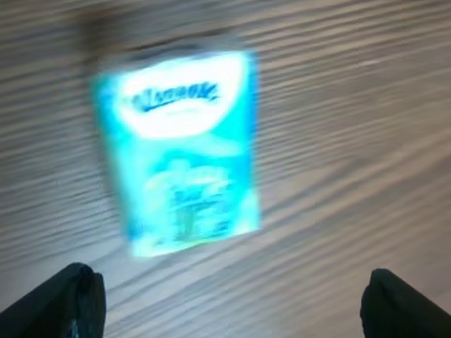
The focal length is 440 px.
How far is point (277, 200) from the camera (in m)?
0.206
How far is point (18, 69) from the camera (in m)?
0.149
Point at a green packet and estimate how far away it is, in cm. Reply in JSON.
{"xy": [175, 98], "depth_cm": 14.1}
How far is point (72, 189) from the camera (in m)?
0.173
